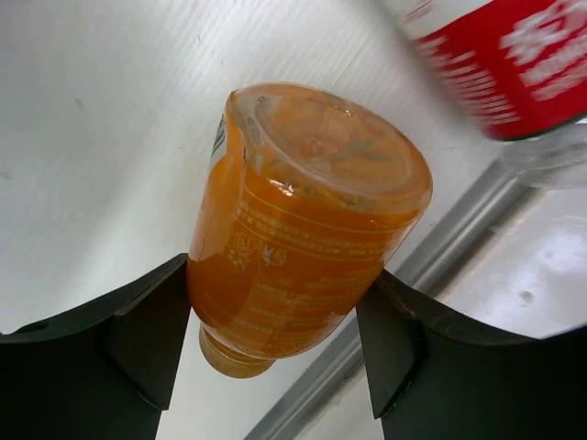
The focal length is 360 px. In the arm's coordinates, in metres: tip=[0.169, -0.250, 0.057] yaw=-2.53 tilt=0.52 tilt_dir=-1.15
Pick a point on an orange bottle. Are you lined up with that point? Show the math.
Orange bottle: pixel (318, 188)
Spot straight below the gripper: (273, 263)
Error right in the picture ≈ 0.009 m
Error up in the picture ≈ 0.046 m
Picture right, in the arm's axes = (cos(yaw), sin(yaw)) = (cos(-2.53), sin(-2.53)) = (-0.819, -0.574)
Picture up, in the arm's axes = (-sin(yaw), cos(yaw)) = (0.574, -0.819)
Move = error right · picture right + error up · picture up = 0.009 · (-0.819, -0.574) + 0.046 · (0.574, -0.819) = (0.019, -0.043) m
Target = tip + move = (0.169, -0.250) + (0.019, -0.043) = (0.188, -0.293) m
Length of the move = √(0.019² + (-0.043)²) = 0.047 m
Lined up (within 0.02 m)? 0.047 ≥ 0.02, so no
